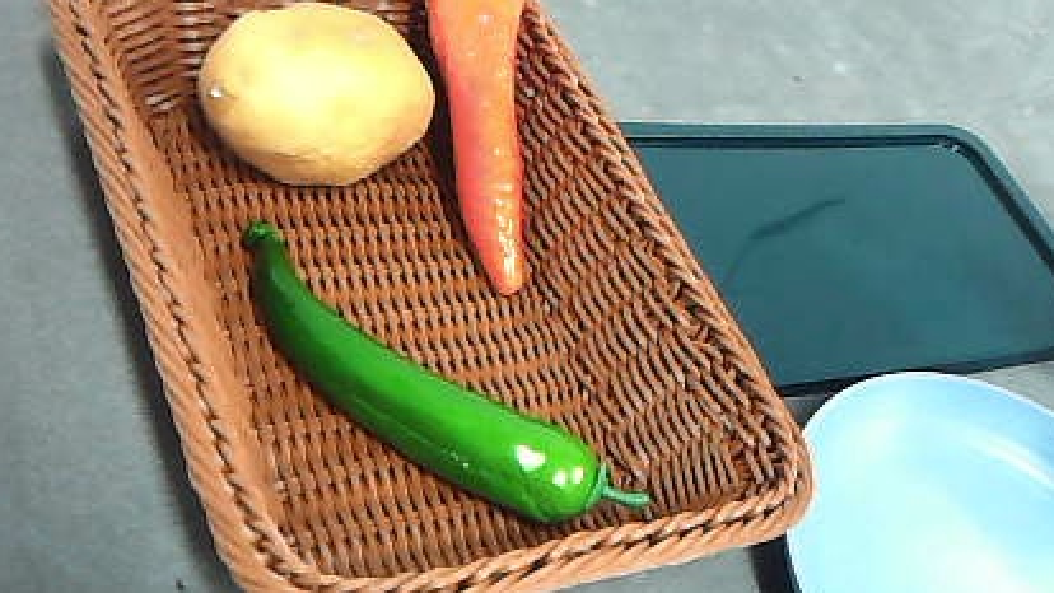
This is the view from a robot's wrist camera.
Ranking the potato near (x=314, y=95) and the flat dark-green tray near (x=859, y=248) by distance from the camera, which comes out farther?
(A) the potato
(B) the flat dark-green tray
B
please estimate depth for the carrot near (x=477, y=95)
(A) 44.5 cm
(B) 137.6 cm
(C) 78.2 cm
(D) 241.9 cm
A
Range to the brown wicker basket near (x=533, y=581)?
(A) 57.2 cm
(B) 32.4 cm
B
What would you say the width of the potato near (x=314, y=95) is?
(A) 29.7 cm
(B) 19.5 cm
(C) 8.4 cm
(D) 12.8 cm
C
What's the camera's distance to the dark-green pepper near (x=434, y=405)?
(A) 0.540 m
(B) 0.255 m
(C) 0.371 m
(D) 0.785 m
C
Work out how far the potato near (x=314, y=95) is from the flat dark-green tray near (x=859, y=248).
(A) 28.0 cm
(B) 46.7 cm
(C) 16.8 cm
A
